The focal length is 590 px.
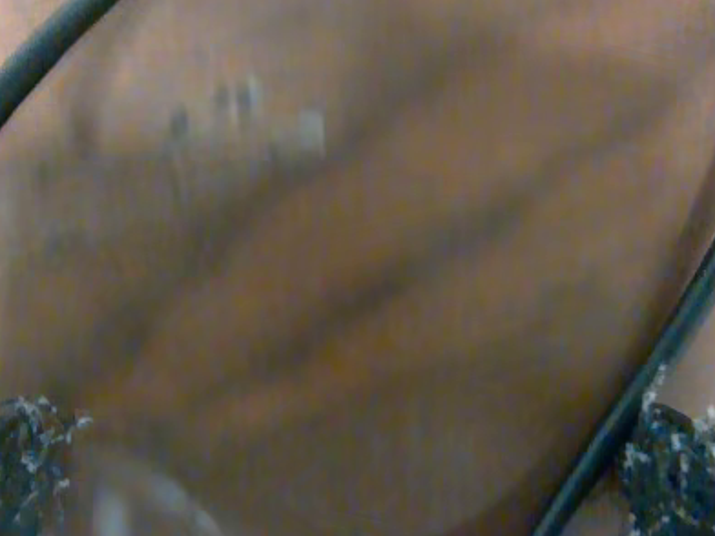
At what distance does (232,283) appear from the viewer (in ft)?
0.322

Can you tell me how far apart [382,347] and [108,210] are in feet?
0.169

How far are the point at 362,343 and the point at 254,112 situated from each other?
1.69 inches

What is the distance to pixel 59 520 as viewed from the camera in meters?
0.095

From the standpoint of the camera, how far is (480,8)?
10.2 centimetres

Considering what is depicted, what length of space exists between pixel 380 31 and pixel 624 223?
53 mm

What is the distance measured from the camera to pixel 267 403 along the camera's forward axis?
0.098 m

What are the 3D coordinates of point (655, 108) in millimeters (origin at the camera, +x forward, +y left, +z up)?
(103, -51, 27)

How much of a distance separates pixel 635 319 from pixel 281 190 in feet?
0.207

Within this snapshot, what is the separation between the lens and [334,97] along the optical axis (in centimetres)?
10.0

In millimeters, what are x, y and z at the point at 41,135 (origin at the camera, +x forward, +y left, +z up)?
(97, 54, 22)

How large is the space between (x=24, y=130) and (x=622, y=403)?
11.0 cm

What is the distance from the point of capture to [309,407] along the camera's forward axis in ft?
0.323

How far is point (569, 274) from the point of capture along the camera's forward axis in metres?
0.102

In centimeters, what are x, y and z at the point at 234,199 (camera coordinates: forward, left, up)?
(9.8, 2.1, 1.2)

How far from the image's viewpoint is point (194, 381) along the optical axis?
9.7cm

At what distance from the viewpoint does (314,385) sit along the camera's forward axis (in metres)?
0.099
